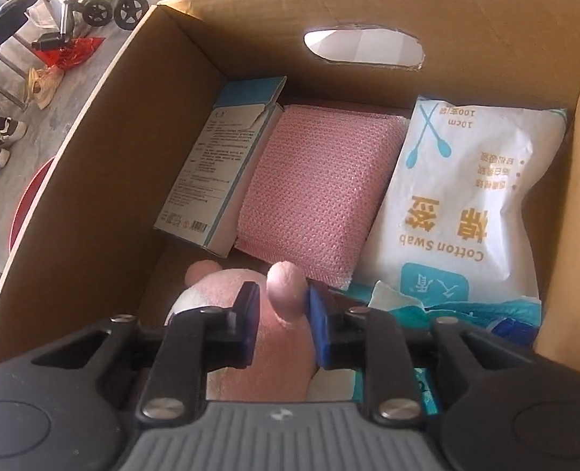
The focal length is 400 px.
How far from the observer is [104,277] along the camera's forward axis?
24.6 cm

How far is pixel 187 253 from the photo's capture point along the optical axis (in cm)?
28.1

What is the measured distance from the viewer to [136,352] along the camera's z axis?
82mm

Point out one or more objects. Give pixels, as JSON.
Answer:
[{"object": "pink mesh sponge", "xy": [319, 187]}, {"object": "blue-and-white carton", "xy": [222, 170]}, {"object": "cotton swab pack", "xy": [469, 203]}, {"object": "teal wipes pack", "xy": [480, 315]}]

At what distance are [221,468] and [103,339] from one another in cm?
4.8

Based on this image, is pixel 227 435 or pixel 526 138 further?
pixel 526 138

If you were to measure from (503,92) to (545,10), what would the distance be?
2.82 inches

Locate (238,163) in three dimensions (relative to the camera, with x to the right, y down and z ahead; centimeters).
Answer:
(-3.4, -4.8, 26.6)

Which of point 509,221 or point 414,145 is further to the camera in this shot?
point 414,145

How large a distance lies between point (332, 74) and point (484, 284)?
174 millimetres

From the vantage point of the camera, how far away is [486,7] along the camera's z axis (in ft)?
0.547

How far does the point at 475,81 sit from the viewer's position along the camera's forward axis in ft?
0.721

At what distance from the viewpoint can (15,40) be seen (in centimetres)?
158.1

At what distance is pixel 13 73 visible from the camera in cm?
168.8

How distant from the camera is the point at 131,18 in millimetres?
1421

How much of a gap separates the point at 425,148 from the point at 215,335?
0.183 meters

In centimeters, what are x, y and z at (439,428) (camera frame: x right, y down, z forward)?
(2.3, 3.0, 5.4)

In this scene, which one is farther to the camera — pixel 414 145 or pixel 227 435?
pixel 414 145
